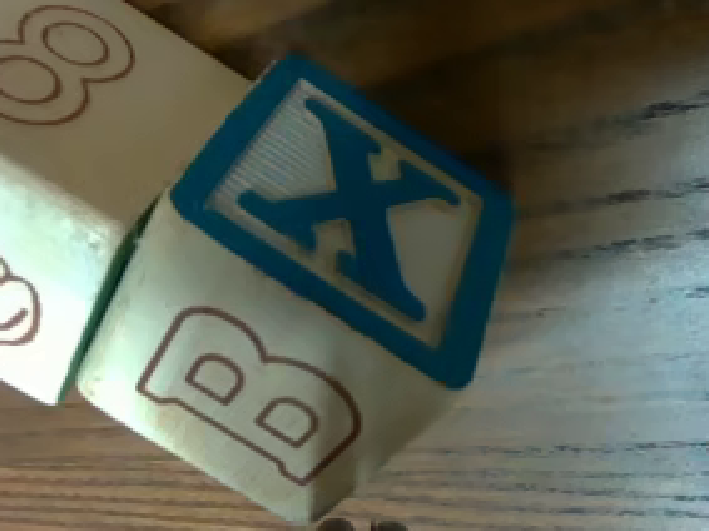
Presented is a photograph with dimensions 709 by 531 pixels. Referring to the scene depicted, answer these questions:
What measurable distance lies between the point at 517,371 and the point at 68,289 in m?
0.059

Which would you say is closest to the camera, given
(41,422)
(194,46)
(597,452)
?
(194,46)

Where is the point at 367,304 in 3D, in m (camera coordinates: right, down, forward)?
(0.001, 0.003, 0.071)

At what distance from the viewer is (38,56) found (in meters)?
0.078

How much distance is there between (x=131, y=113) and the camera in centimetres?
7.9

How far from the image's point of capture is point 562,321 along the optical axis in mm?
99

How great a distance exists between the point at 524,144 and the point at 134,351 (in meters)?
0.045

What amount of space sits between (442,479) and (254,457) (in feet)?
0.179

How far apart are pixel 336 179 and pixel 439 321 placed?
0.017 meters

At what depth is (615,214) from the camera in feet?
0.288

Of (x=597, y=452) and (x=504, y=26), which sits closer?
(x=504, y=26)

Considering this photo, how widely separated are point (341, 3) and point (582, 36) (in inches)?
0.94

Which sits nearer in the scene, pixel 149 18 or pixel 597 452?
pixel 149 18

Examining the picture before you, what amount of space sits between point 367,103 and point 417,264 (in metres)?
0.020

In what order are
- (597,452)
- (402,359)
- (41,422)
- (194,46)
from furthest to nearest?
(41,422) > (597,452) > (194,46) > (402,359)

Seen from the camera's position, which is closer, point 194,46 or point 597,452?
point 194,46

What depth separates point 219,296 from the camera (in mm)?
70

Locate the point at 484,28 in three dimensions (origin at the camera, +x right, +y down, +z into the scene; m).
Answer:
(0.013, -0.023, 0.080)

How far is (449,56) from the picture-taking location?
82 mm

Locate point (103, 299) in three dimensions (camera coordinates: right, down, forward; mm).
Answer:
(-23, 3, 74)

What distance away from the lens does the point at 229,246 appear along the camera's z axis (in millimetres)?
68

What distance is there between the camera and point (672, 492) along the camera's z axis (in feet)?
0.366

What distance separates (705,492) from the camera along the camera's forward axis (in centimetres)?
11.0
